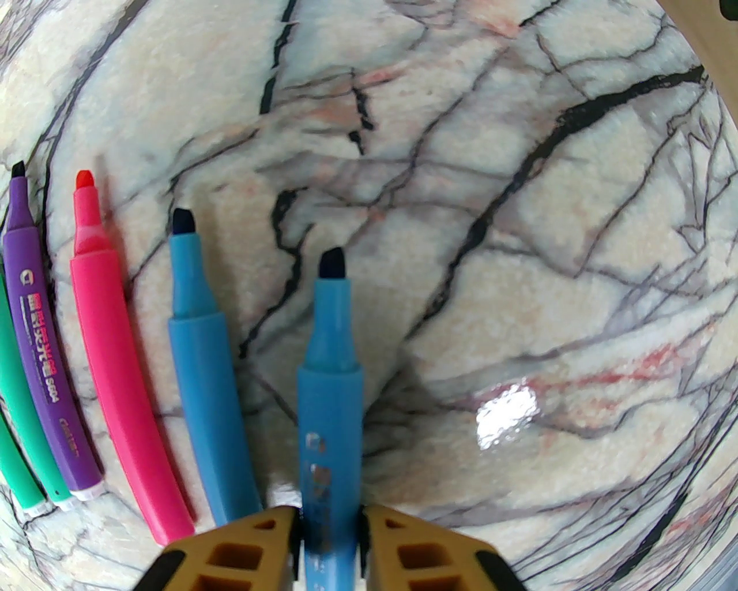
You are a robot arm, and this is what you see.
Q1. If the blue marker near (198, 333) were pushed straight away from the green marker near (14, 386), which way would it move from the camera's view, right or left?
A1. Right

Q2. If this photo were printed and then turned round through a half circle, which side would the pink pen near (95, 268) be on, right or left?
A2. Right

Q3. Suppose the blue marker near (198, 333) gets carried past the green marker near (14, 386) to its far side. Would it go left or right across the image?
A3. Left

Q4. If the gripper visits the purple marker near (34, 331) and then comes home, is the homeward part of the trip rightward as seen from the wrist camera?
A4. Yes

